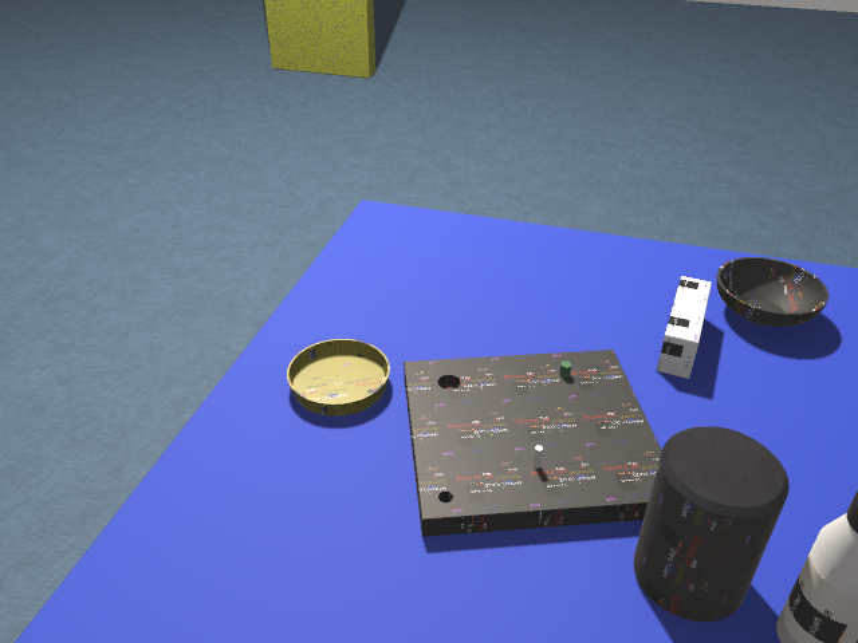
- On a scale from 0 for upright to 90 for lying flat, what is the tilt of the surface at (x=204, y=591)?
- ~90°
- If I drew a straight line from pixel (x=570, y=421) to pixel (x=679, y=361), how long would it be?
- ~14 centimeters
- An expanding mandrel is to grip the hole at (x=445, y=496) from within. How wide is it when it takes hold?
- ~1 centimeter
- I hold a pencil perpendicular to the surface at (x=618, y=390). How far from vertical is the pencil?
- ~0°
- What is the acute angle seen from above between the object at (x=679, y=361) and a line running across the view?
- ~67°
